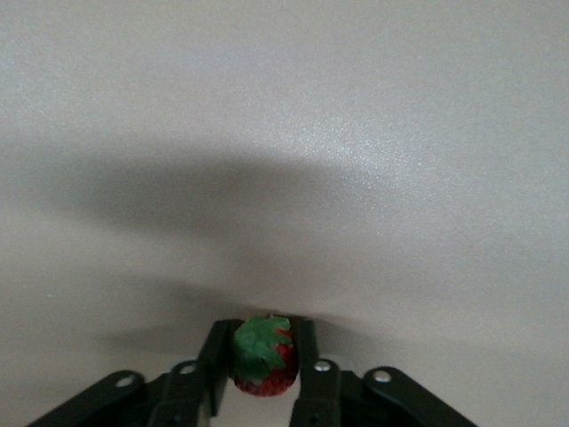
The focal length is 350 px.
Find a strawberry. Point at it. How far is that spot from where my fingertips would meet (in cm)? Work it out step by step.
Where the fingertips would meet: pixel (264, 340), depth ~ 16.4 cm
Strawberry: pixel (265, 365), depth ~ 13.2 cm
Forward = object depth - fingertip depth = 13.2 - 16.4 = -3.2 cm
Right of the fingertips ~ 0.3 cm
Down from the fingertips ~ -0.2 cm
Straight-line distance = sqrt(forward**2 + right**2 + down**2) = sqrt((-3.2)**2 + 0.3**2 + (-0.2)**2) = 3.2 cm
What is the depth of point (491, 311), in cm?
15.6
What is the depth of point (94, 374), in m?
0.158
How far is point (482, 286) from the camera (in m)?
0.154
